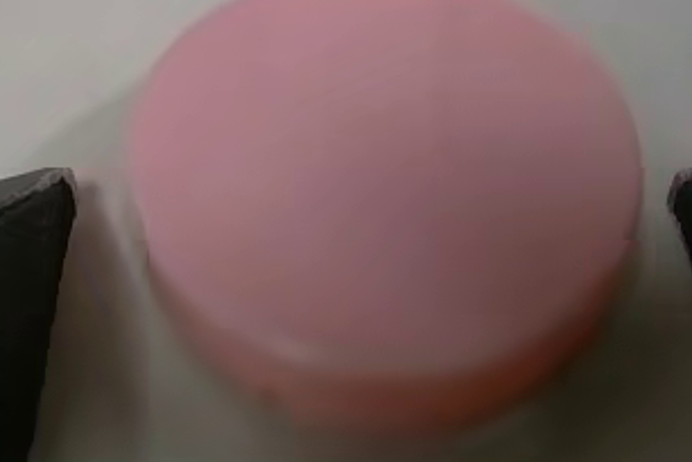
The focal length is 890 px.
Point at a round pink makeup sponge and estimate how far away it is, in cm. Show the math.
Location: (383, 182)
Edge pixels: (136, 201), (641, 201)
Apparent size = 641 - 136 = 505 px
Actual size ~ 4.9 cm
Distance from the camera = focal length * actual size / apparent size = 890 * 4.9 / 505 = 8.6 cm
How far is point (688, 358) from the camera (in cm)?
9.5
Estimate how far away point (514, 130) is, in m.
0.089
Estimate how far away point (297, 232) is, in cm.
8.2
